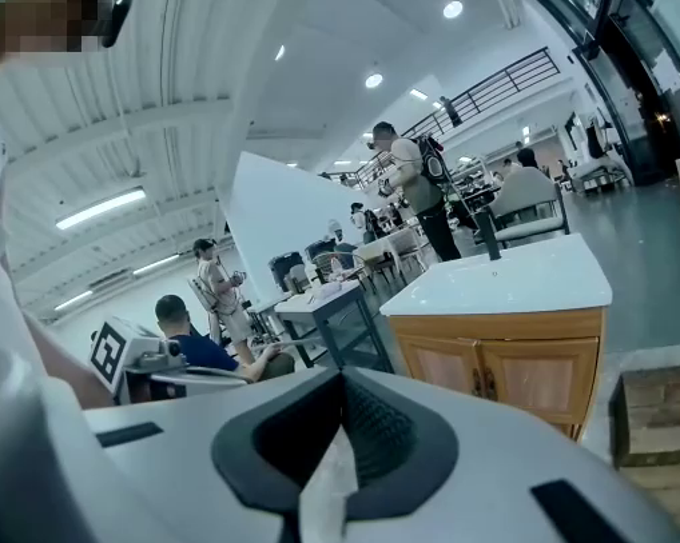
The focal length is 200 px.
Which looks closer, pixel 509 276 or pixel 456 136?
pixel 509 276

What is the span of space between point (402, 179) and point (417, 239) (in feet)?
3.117

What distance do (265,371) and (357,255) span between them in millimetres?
1908

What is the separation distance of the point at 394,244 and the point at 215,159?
276.9 cm

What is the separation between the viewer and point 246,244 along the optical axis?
322.8 cm

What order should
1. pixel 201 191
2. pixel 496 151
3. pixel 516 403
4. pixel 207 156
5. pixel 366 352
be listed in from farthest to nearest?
pixel 496 151, pixel 201 191, pixel 207 156, pixel 366 352, pixel 516 403

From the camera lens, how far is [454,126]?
4349 millimetres

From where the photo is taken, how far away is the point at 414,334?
589 millimetres

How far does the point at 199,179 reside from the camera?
2725 millimetres

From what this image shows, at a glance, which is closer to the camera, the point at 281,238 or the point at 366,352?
the point at 366,352

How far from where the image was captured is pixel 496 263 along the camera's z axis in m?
0.564

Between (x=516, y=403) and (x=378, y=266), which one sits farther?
(x=378, y=266)

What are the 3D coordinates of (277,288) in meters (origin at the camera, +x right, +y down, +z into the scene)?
(-1.083, 0.298, 3.407)

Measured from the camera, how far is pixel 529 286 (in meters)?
0.350

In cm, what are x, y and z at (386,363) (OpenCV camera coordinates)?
(33.1, 66.0, 134.8)

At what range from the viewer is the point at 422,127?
493.0cm

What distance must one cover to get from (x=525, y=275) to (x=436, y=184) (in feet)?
4.046

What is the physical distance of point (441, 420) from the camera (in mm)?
52

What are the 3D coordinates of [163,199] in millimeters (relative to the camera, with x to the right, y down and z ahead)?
(-2936, -1198, 2662)

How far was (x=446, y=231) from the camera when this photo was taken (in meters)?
1.494

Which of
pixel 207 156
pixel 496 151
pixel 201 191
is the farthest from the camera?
pixel 496 151

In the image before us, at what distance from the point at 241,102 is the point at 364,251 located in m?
2.164

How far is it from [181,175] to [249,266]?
1.768m
